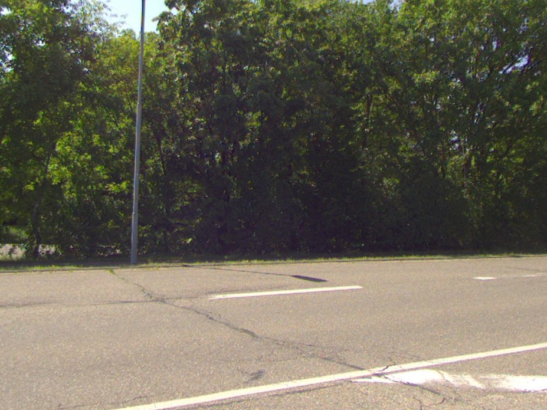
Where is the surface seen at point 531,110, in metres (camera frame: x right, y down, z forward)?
(8.11, -2.91, 19.70)

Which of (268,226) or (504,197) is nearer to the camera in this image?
(268,226)

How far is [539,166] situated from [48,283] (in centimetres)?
2292

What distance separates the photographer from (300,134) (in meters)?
21.2

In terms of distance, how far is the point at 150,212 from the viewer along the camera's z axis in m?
19.4

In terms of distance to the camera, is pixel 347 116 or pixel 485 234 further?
pixel 485 234

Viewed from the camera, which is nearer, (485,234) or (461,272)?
(461,272)

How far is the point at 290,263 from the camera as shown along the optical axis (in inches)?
469

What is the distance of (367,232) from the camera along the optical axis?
21.9 m

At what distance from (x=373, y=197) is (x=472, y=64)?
6.68 metres

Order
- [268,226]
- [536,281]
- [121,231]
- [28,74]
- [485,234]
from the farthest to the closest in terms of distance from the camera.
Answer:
[485,234] → [268,226] → [121,231] → [28,74] → [536,281]

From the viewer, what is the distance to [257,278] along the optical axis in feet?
31.9

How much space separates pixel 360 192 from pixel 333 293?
42.8 ft

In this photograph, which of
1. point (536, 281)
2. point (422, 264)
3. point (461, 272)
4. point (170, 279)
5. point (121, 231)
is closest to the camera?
point (170, 279)

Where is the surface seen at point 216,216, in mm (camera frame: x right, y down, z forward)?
(-1961, 375, 19627)

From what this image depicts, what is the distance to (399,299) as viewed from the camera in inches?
329

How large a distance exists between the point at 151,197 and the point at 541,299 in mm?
13110

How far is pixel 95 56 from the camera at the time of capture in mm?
17760

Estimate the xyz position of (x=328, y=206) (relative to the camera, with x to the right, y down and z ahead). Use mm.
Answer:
(1862, 30, 20616)

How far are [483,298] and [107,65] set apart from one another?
13798mm

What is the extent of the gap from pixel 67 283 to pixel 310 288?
370 cm

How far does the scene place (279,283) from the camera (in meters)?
9.23

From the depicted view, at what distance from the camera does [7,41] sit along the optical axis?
14.5 meters
